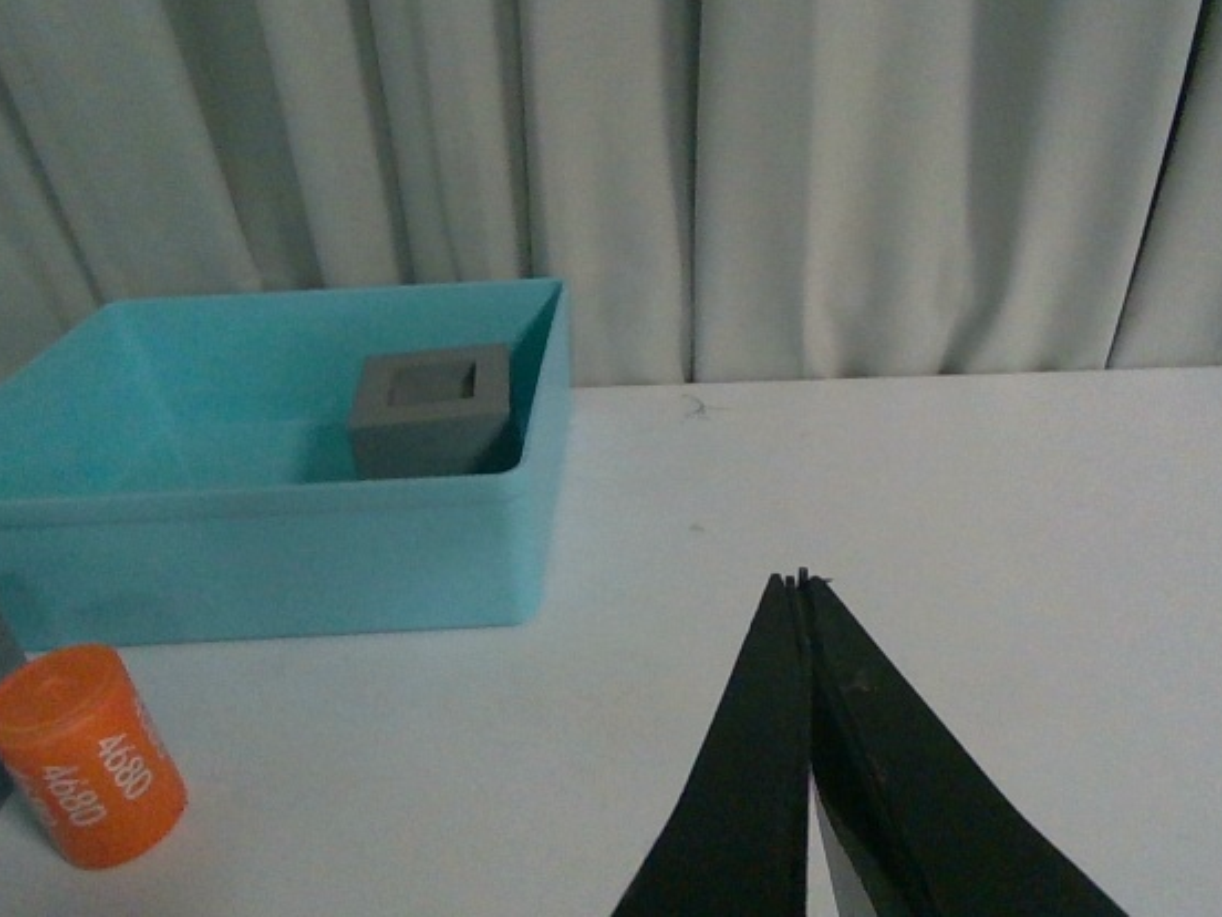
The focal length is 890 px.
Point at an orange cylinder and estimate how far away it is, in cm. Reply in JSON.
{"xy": [80, 754], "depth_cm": 32.5}
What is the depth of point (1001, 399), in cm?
65.1
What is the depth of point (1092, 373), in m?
0.68
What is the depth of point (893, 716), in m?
0.07
